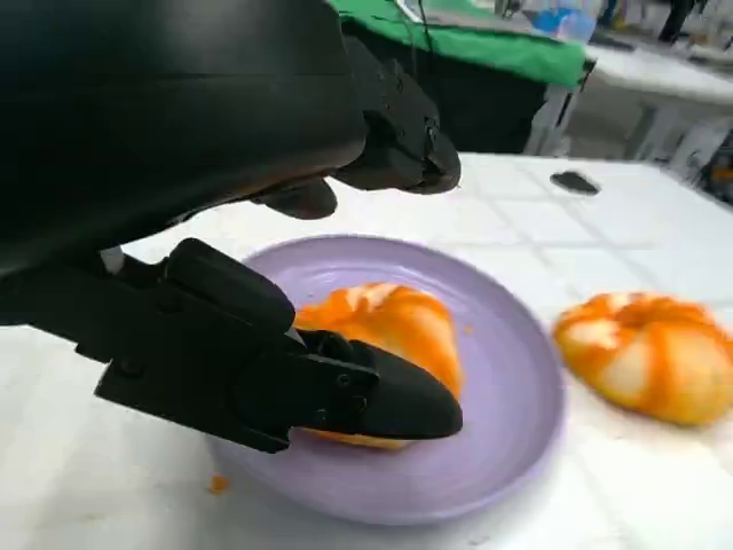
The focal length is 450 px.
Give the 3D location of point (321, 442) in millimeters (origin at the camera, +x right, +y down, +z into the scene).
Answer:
(-24, 77, 207)

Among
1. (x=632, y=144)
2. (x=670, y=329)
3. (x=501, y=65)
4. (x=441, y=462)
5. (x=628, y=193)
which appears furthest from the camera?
(x=632, y=144)

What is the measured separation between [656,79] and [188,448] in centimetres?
112.1

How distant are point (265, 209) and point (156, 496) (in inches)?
9.79

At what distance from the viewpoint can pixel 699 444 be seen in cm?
24.6

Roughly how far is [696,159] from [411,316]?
8.148ft

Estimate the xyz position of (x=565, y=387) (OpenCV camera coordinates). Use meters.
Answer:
(0.099, 0.057, 0.230)

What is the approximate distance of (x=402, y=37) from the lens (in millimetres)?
757

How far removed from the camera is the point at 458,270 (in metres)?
0.314

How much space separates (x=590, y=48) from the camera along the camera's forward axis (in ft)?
3.731

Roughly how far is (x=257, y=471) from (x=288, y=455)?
0.024 metres

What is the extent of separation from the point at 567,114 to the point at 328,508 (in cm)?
95.0

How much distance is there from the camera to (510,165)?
1.881 feet

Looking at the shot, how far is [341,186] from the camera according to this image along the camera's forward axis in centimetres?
44.1

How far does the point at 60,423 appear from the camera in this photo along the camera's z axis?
19.7 centimetres

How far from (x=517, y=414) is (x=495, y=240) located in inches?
8.00

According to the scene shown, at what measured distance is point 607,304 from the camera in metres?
0.297

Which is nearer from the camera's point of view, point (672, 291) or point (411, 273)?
point (411, 273)

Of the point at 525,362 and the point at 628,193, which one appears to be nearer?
the point at 525,362

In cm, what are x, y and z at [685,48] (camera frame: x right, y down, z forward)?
(150.8, -110.4, 214.8)

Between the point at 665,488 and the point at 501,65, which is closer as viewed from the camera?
the point at 665,488

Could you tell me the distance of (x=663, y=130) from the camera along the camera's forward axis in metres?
1.065

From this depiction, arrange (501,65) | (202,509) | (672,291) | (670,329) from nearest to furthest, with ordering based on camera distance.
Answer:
(202,509) < (670,329) < (672,291) < (501,65)
